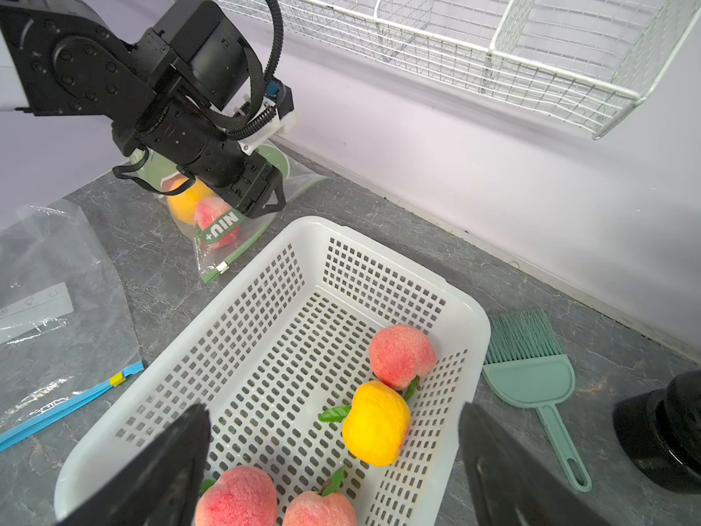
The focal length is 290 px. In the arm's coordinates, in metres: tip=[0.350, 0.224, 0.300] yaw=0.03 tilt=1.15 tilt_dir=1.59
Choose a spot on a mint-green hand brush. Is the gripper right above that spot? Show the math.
Mint-green hand brush: at (533, 368)
Where the gripper would land: (327, 484)
Gap right in the picture ≈ 0.271 m
Gap up in the picture ≈ 0.122 m
Picture right, in the arm's axes = (cos(yaw), sin(yaw)) = (cos(0.03), sin(0.03)) = (1.000, 0.030)
Picture up, in the arm's axes = (-sin(yaw), cos(yaw)) = (-0.030, 1.000)
Move = gap right × picture right + gap up × picture up = 0.271 × (1.000, 0.030) + 0.122 × (-0.030, 1.000) = (0.267, 0.130) m
Goal = tip + move = (0.350, 0.224) + (0.267, 0.130) = (0.617, 0.354) m
Length of the move = √(0.267² + 0.130²) = 0.297 m
Lined up (within 0.02 m)? 0.297 ≥ 0.02, so no
